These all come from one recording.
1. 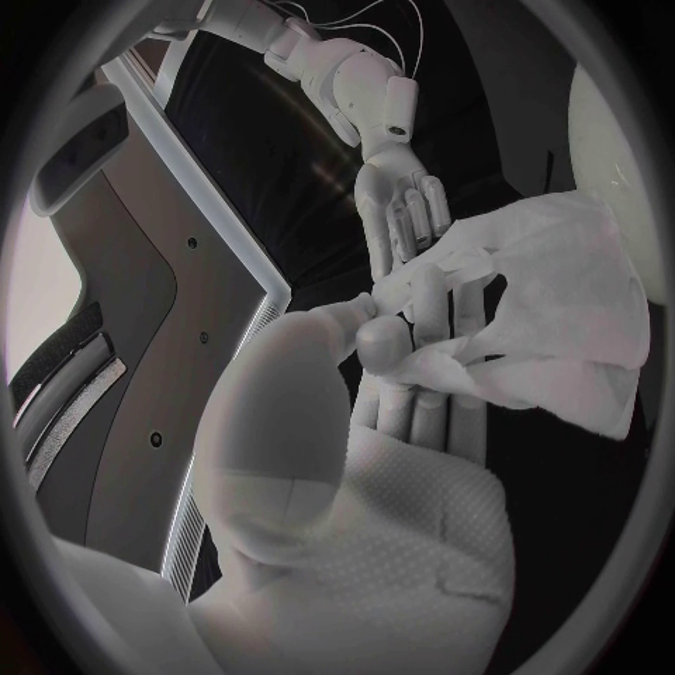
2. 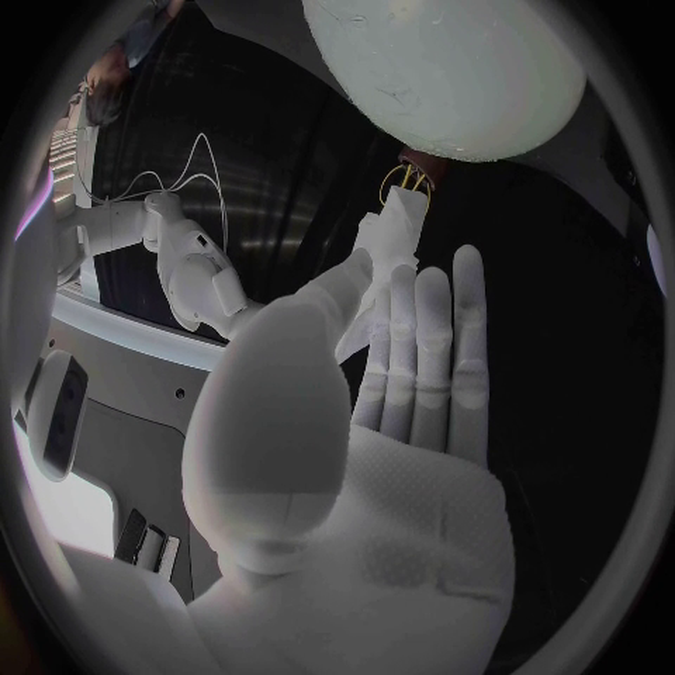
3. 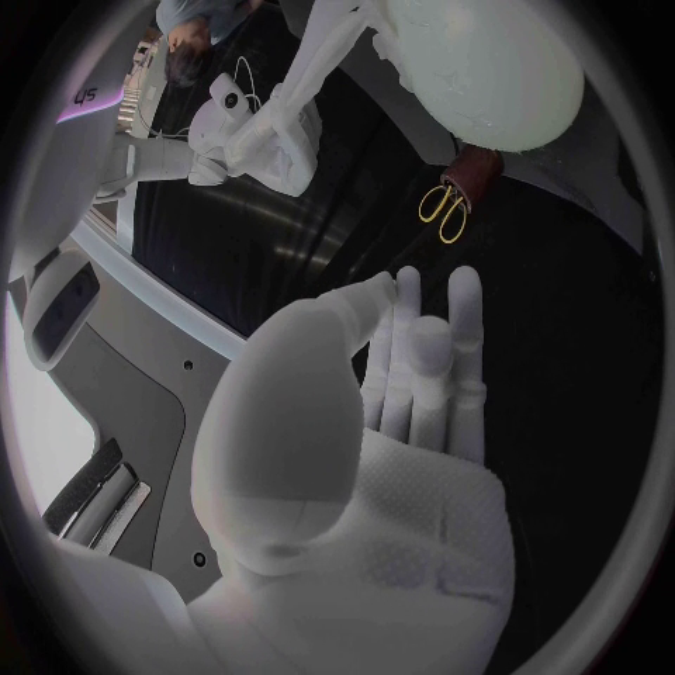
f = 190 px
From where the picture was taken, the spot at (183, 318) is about 1.20m away.
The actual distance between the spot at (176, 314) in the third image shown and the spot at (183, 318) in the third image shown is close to 0.07m.
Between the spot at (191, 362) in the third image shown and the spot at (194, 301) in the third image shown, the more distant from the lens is the spot at (194, 301) in the third image shown.
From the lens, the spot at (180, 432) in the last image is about 0.87m away.
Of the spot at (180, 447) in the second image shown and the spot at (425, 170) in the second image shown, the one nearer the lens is the spot at (425, 170) in the second image shown.
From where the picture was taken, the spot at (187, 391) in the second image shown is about 1.07m away.
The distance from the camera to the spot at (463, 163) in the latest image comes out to 0.24m.
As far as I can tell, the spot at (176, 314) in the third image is 1.17m from the camera.
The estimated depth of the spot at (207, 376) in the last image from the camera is 1.15m.
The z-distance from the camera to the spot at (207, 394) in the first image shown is 0.97m.
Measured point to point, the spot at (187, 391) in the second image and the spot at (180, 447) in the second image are 0.32m apart.
